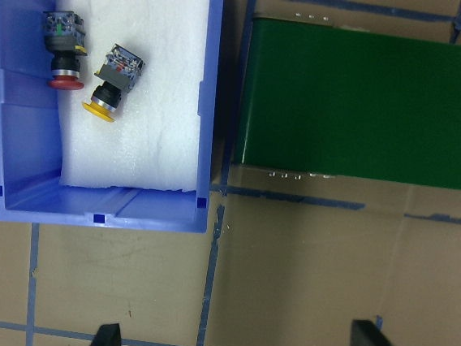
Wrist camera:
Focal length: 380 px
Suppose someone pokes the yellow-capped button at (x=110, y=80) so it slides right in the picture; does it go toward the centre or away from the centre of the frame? toward the centre
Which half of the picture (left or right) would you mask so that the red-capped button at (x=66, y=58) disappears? left
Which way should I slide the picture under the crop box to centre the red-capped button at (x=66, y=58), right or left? right
